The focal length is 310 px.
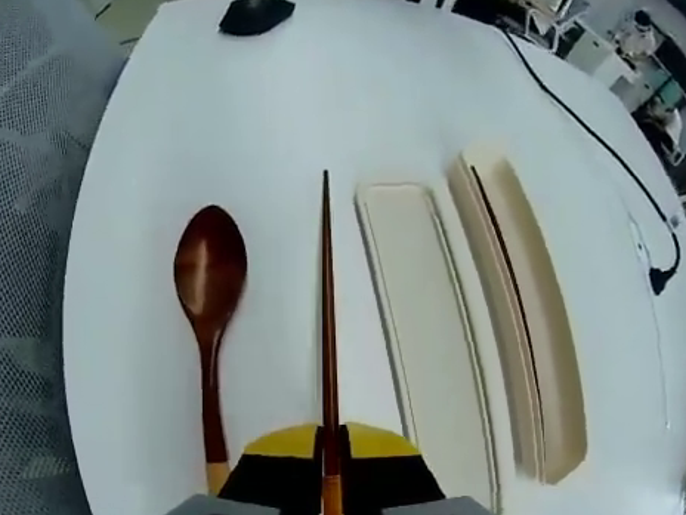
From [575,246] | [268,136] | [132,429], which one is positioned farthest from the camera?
[575,246]

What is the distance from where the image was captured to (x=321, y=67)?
0.257 meters

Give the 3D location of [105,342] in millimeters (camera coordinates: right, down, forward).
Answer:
(-133, 45, 133)

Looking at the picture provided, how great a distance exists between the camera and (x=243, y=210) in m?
0.182

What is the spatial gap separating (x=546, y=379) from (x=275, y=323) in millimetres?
182

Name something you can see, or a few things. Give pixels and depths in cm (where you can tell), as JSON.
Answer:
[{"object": "black cable", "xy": [605, 147]}, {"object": "white table", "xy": [324, 73], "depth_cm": 25.3}, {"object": "chopsticks", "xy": [327, 369], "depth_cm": 15.1}]

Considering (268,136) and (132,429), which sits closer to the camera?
(132,429)

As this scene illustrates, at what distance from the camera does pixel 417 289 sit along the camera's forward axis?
0.182 metres

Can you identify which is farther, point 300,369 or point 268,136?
point 268,136

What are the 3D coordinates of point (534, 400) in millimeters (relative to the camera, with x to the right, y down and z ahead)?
(120, 84, 151)

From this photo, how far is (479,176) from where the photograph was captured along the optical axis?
0.216 m

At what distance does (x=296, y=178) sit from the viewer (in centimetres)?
19.8

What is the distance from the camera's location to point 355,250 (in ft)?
0.608

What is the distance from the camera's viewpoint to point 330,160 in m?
0.210

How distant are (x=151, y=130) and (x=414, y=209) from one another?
8.11 inches

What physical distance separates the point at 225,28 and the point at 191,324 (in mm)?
311

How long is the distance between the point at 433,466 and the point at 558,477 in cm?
9.3

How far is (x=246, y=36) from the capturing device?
0.874ft
